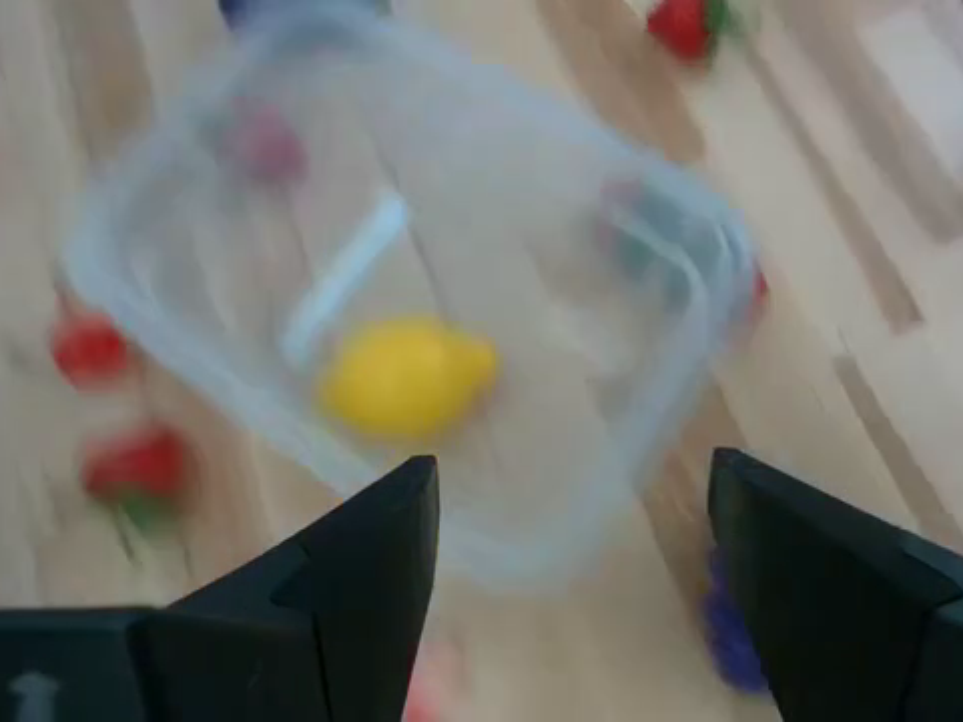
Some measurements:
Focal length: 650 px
Q: Seen from behind a backlit sign showing this photo, does the yellow toy lemon appear to the right or left of the strawberry at (91, 351)?
(A) right
(B) left
A: B
Q: Taking rightward in the camera view as positive, is the sideways position of the yellow toy lemon minus that of the gripper positive or negative?
(A) negative
(B) positive
A: A
Q: In the camera image, which side of the strawberry at (91, 351), right or left, is the one farther from the gripper?
(A) right
(B) left
A: B
